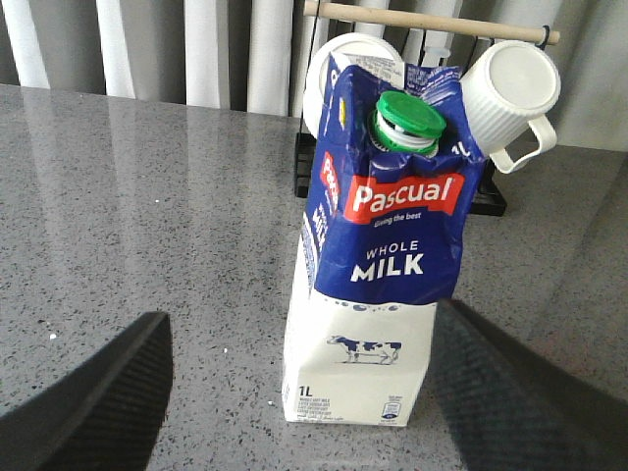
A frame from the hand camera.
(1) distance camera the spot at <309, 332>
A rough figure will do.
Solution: About 0.24 m
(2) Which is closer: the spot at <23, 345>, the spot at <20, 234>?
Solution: The spot at <23, 345>
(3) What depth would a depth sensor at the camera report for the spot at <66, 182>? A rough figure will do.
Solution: About 0.48 m
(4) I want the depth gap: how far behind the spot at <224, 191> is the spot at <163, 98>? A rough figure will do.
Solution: About 0.19 m
